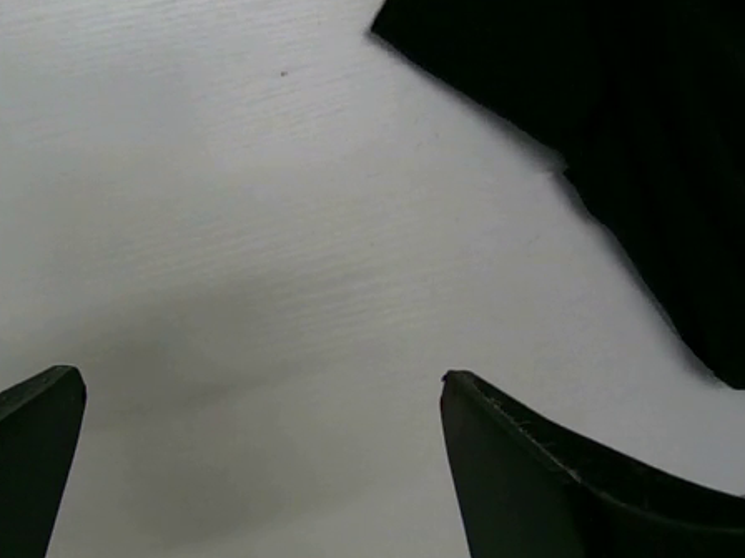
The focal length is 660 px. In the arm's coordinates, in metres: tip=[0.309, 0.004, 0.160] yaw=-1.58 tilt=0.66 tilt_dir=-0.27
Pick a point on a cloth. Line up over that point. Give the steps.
Cloth: at (647, 39)
Going straight down, the gripper lands at: (206, 264)
Error right in the image ≈ 0.196 m
Error up in the image ≈ 0.100 m
Image right, in the arm's axes = (cos(yaw), sin(yaw)) = (cos(-1.58), sin(-1.58)) = (-0.009, -1.000)
Image up, in the arm's axes = (-sin(yaw), cos(yaw)) = (1.000, -0.009)
Move = error right · image right + error up · image up = 0.196 · (-0.009, -1.000) + 0.100 · (1.000, -0.009) = (0.098, -0.197) m
Goal = tip + move = (0.309, 0.004) + (0.098, -0.197) = (0.407, -0.193) m
Length of the move = √(0.098² + (-0.197)²) = 0.220 m
Lined up already (within 0.02 m)? 0.220 ≥ 0.02, so no
